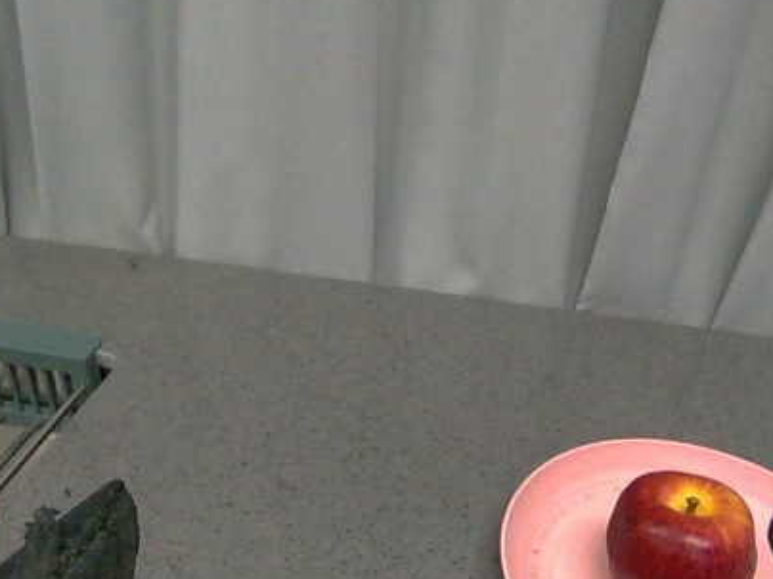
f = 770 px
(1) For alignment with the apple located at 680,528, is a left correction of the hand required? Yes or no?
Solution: no
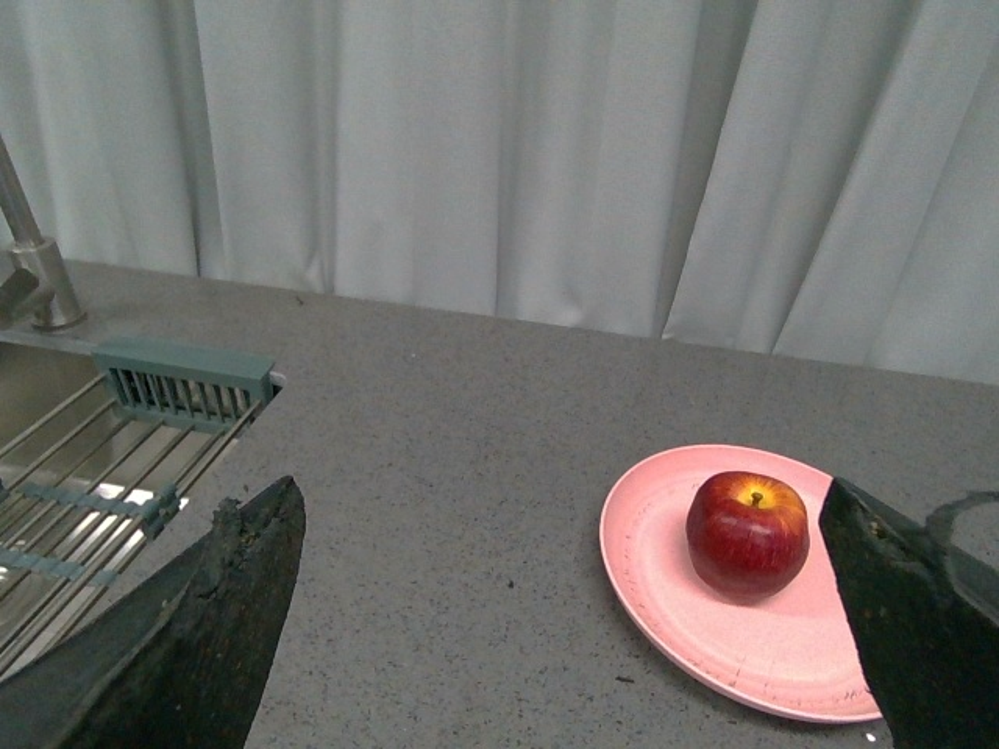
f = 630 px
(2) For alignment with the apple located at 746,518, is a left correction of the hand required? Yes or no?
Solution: no
